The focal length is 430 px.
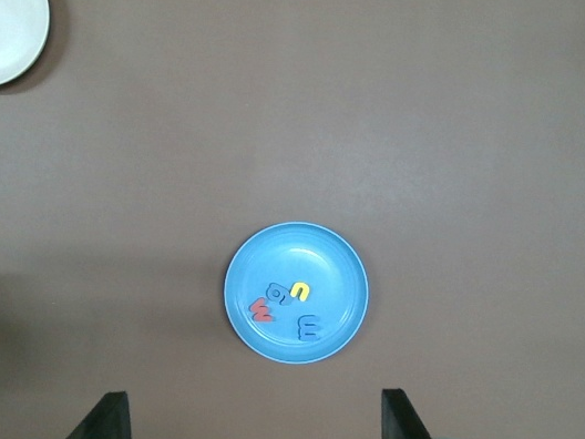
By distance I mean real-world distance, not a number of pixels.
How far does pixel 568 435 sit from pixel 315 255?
46.2cm

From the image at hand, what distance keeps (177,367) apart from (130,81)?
411mm

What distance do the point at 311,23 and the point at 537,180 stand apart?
38.6 centimetres

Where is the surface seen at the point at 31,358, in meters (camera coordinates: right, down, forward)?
(-0.381, 0.203, 0.605)

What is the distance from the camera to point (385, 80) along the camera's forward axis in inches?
23.88

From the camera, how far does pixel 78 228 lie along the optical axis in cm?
60.2

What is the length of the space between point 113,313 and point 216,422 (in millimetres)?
220

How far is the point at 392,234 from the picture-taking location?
609mm

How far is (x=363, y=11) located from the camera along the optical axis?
0.604 meters

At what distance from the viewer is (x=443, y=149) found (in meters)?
0.610

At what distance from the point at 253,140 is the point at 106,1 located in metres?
0.277

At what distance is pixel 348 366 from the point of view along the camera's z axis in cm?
61.2

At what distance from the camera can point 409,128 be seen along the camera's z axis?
0.608 metres

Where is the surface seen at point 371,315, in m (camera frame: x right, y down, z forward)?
(0.113, 0.138, 0.610)

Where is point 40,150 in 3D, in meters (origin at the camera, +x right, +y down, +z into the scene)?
(-0.356, -0.098, 0.599)

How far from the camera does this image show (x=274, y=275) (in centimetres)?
60.2

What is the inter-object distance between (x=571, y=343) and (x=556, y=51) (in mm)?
415

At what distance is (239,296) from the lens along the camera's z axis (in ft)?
1.958
